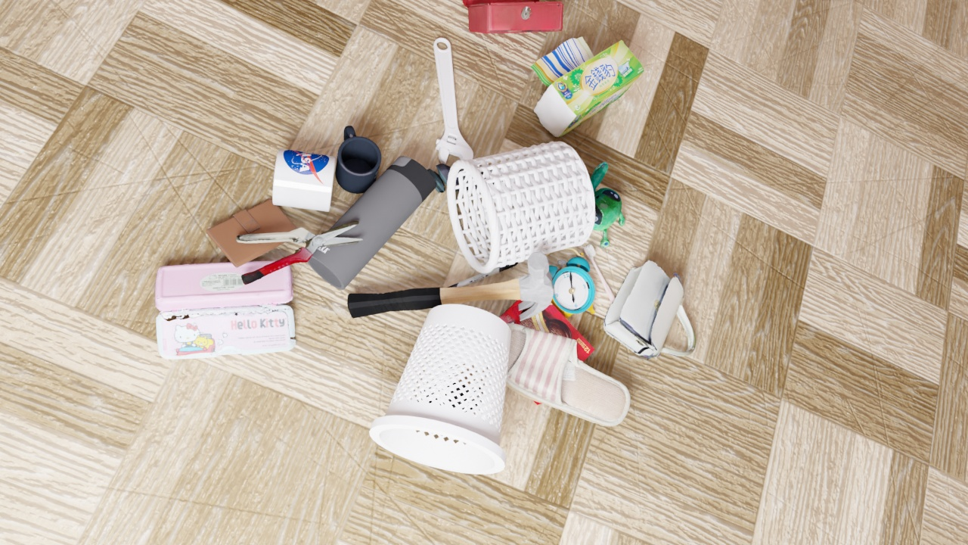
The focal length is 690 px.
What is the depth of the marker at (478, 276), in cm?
120.7
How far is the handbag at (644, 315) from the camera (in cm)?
123.5
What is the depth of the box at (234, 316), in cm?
106.3
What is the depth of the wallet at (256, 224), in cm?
111.2
